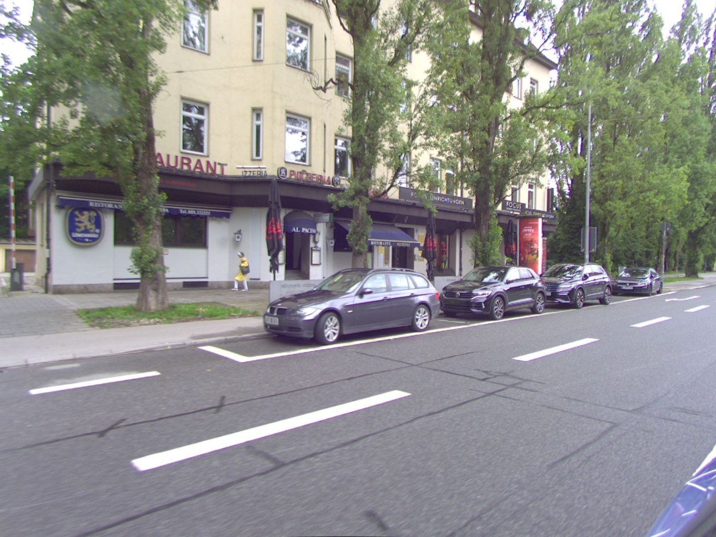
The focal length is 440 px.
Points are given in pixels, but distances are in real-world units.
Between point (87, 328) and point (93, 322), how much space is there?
0.93 ft

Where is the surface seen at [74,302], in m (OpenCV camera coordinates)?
(-8.48, 0.99, 13.06)

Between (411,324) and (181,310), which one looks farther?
(181,310)

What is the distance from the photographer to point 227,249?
64.9 ft

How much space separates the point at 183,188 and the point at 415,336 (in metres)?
12.1

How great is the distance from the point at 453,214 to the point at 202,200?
15921mm

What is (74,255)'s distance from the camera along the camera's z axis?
52.4 feet

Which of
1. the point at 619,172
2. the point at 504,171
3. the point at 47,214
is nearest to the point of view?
the point at 47,214

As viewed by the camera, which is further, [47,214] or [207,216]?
[207,216]

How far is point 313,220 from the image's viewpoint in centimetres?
2034

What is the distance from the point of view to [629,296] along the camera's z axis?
70.7 feet

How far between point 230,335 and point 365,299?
288 cm

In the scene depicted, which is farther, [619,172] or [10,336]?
[619,172]

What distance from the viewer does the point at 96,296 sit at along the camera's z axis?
1489cm

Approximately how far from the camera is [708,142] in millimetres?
38745

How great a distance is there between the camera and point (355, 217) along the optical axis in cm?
1645

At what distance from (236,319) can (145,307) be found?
2577mm

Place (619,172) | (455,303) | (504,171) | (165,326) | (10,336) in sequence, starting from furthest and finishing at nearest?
1. (619,172)
2. (504,171)
3. (455,303)
4. (165,326)
5. (10,336)

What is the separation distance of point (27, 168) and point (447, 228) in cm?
2426

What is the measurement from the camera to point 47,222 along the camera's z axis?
51.9ft

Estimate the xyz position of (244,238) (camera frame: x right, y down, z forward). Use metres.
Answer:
(-5.10, -1.30, 19.81)

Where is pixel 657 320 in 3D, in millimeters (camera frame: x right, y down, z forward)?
(8114, 1348, 12340)

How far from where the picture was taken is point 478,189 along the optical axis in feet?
68.2
